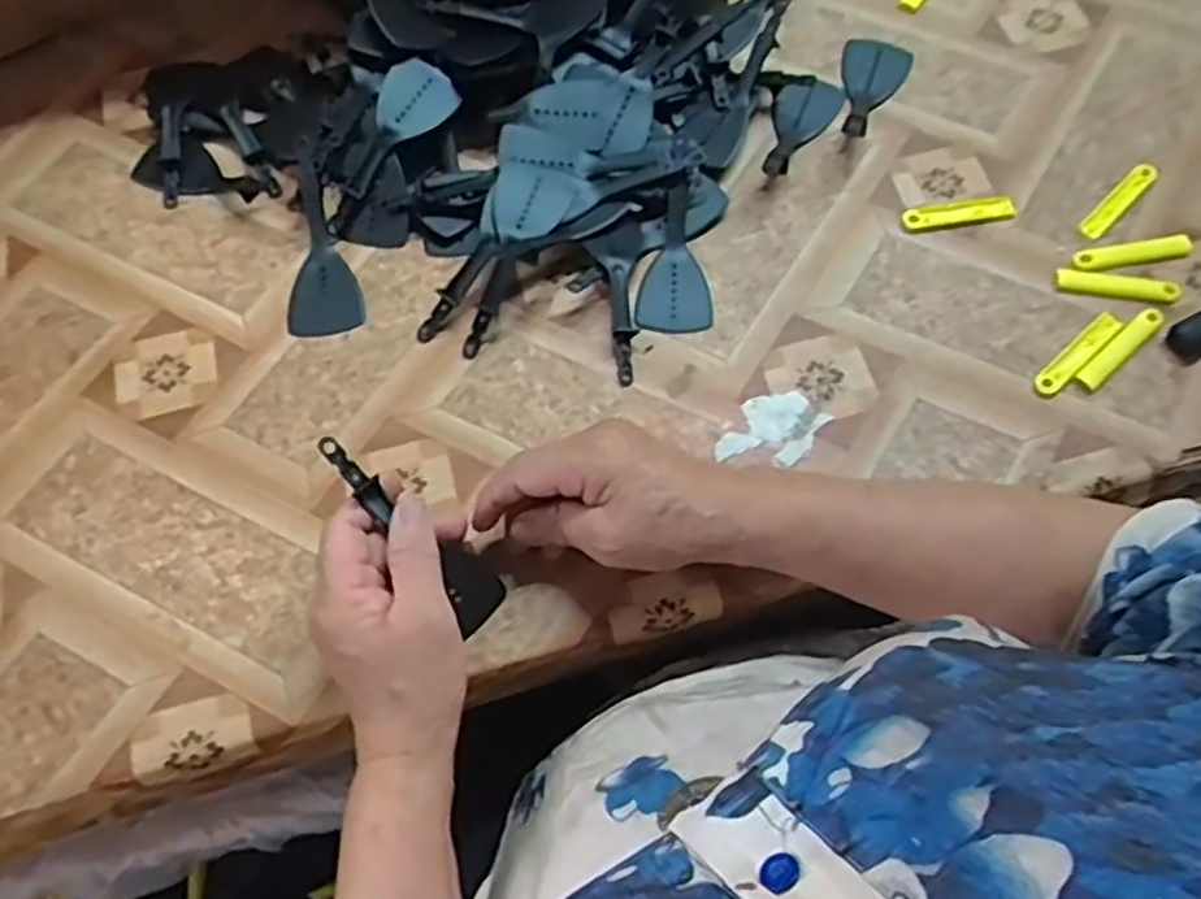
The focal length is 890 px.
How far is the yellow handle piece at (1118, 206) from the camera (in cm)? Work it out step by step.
Opposite edges: (1153, 165), (1083, 237)
Physical size ~ 6.6 cm
Size in the image = sqrt((1153 - 1083)**2 + (237 - 165)**2) = 100 px
Depth = focal length * physical size / size in the image = 890 * 6.6 / 100 = 58.7 cm
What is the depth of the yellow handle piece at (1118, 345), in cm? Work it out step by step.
Opposite edges: (1159, 310), (1081, 388)
Physical size ~ 6.7 cm
Size in the image = sqrt((1159 - 1081)**2 + (388 - 310)**2) = 110 px
Depth = focal length * physical size / size in the image = 890 * 6.7 / 110 = 54.2 cm
